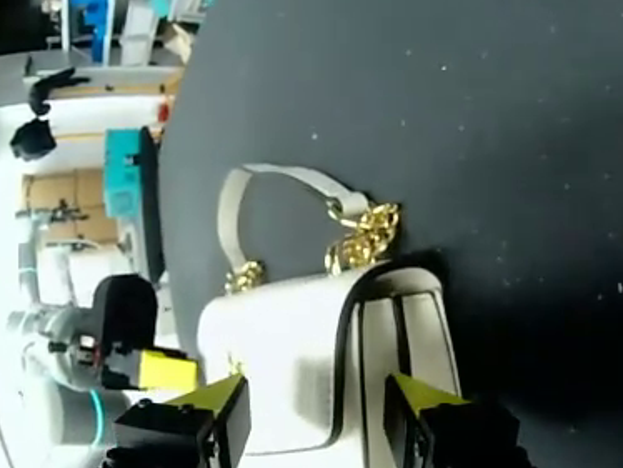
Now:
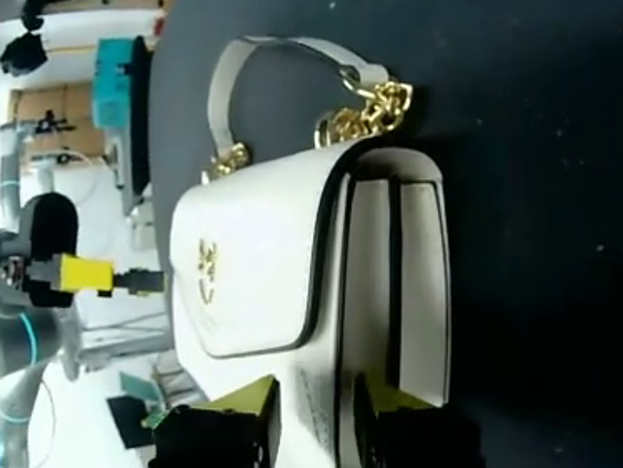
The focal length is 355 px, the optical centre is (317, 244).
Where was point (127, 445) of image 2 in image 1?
out of view
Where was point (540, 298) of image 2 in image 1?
[500, 384]
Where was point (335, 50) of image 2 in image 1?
[321, 181]
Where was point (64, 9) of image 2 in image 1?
[69, 94]
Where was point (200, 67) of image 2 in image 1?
[207, 173]
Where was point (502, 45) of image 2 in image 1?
[455, 177]
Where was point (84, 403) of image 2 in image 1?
out of view
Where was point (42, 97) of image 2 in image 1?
[53, 183]
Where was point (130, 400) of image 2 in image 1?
out of view
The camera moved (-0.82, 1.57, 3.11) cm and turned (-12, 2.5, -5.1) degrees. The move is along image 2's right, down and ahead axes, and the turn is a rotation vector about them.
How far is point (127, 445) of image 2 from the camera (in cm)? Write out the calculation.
In image 1: out of view, so can't triangulate
Estimated depth: about 261.4 cm
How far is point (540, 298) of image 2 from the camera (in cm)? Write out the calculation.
In image 1: (500, 384)
Lens distortion: too large to triangulate
Estimated depth: about 8.7 cm
